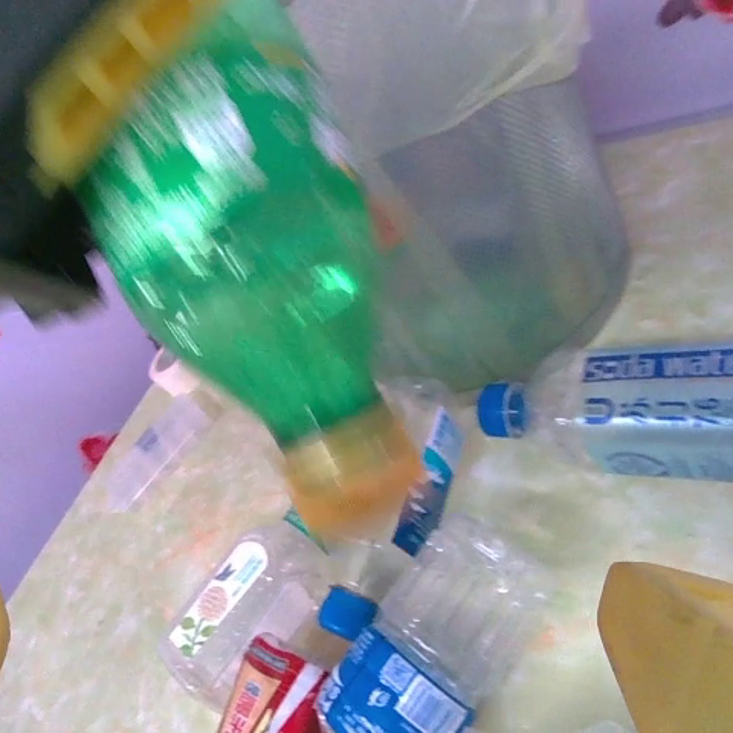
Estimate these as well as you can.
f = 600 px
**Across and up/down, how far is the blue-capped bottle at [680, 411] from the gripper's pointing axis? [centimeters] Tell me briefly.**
Move 17 centimeters to the right and 6 centimeters down.

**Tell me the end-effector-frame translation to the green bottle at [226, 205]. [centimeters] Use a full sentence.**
Go 1 centimeter to the left, 5 centimeters up and 4 centimeters forward.

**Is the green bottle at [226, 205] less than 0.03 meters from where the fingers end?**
No

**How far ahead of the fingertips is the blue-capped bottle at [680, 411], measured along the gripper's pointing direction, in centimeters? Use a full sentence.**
Measured along the approach axis, the fingertips are short of the blue-capped bottle at [680, 411] by 16 centimeters.

